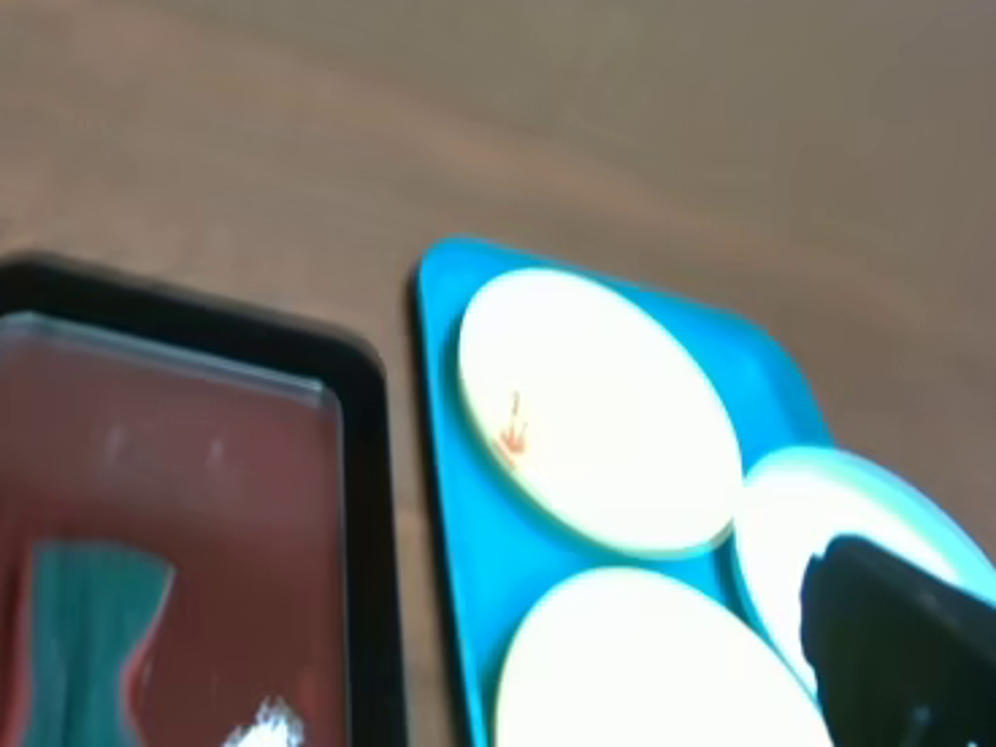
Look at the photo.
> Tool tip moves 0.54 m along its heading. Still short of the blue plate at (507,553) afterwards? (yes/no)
no
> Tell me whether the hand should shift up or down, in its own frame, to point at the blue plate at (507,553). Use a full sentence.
In the gripper's own frame, the vertical direction toward the blue plate at (507,553) is down.
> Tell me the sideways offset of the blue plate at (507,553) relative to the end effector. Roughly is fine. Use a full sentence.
Taken left-right from the claw, the blue plate at (507,553) is located 0.06 m to the right.
